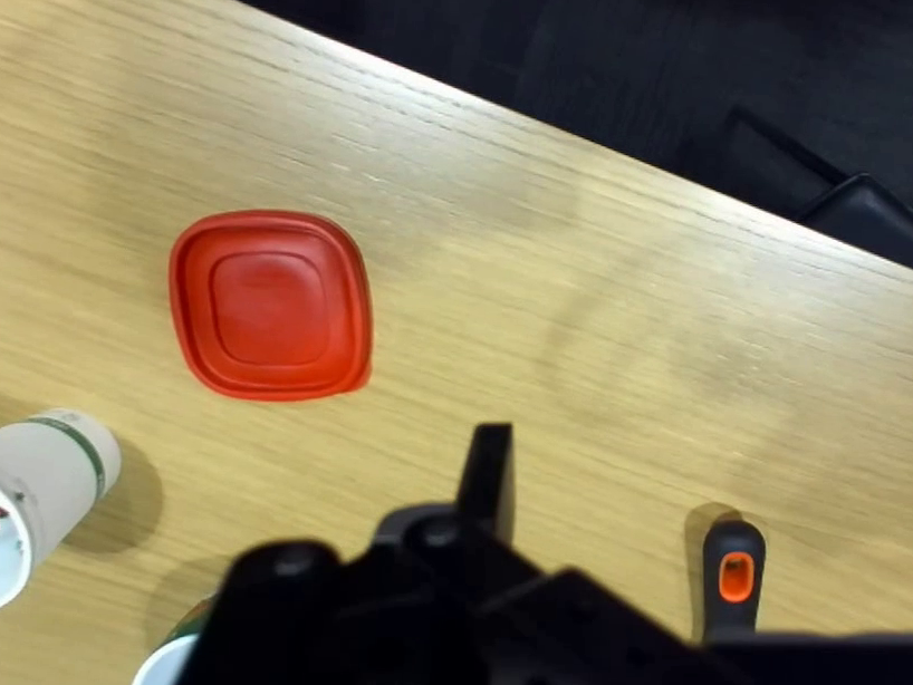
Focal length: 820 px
the red lid broader than 200 millimetres
(yes/no)

No.

